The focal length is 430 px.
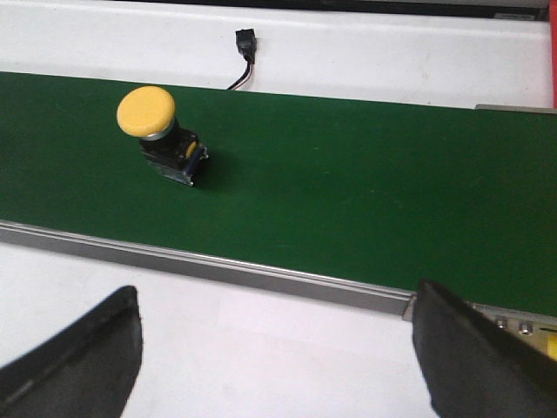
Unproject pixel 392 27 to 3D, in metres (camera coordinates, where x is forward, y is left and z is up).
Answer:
(0.464, -0.126, 0.184)

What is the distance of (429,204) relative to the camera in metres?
0.296

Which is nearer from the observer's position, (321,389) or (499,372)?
(499,372)

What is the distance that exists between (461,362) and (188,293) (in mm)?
306

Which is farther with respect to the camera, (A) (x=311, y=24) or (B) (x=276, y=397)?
(A) (x=311, y=24)

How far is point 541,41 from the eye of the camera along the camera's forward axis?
0.426 m

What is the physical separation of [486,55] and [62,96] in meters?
0.410

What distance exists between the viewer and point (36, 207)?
0.348 m

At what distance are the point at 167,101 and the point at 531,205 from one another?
244 mm

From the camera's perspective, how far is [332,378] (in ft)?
1.055

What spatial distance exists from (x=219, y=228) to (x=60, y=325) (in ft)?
0.593

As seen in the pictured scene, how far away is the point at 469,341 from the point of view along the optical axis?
3.35 inches

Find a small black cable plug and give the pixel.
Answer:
(247, 48)

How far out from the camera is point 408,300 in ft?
0.923

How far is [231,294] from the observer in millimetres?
363

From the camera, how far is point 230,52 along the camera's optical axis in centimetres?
48.5

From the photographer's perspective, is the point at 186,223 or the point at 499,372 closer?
the point at 499,372

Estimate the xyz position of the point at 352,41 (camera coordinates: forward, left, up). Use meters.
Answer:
(0.464, -0.083, 0.169)
